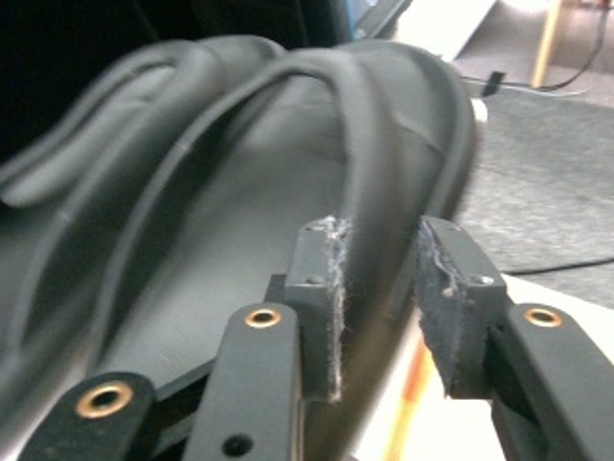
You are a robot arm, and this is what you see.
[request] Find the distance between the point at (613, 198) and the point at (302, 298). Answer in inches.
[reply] 50.3 inches
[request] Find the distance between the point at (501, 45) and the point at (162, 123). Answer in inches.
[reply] 67.0 inches
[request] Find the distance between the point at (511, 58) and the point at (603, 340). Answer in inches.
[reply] 58.5 inches
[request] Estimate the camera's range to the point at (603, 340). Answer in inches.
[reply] 11.4 inches
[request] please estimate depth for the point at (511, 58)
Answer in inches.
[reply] 58.0 inches
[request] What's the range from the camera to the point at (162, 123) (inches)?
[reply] 7.5 inches
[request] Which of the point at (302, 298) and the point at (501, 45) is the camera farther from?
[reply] The point at (501, 45)
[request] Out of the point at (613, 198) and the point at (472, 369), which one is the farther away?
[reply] The point at (613, 198)
